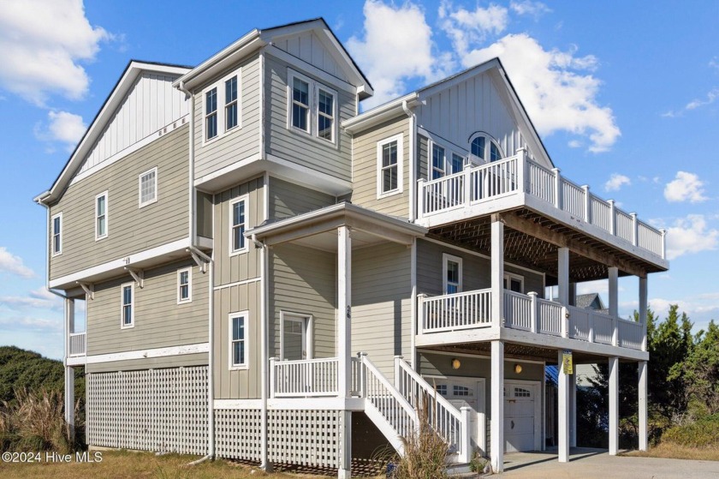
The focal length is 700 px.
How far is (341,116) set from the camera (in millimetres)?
19859

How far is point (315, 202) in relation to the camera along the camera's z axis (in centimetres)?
1912

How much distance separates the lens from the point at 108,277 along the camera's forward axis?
76.9 feet

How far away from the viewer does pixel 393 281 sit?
59.1 ft

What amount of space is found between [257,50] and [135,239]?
24.4 feet

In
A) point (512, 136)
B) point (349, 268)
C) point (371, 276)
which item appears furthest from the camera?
point (512, 136)

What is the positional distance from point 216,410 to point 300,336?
3.04 meters

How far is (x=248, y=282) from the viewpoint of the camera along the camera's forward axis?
58.4 ft

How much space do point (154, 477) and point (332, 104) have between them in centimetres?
1065

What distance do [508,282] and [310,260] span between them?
6644 mm

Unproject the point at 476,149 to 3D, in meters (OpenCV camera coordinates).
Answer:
(3.60, -2.77, 21.61)

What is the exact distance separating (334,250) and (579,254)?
6.74 metres

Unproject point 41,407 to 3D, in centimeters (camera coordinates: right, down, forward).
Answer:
(-1034, 545, 2283)

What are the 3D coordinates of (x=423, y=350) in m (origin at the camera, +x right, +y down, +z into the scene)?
(1.59, 2.75, 17.48)

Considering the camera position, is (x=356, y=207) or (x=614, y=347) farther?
(x=614, y=347)

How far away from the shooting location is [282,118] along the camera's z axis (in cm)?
1794

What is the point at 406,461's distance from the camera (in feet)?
38.6

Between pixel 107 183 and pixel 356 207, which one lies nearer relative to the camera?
pixel 356 207

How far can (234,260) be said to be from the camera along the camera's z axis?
18453 millimetres

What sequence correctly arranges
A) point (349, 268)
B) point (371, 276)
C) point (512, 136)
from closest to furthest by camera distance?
point (349, 268), point (371, 276), point (512, 136)

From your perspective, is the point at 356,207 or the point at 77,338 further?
the point at 77,338

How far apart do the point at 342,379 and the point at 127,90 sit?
44.1ft

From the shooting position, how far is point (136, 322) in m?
22.0
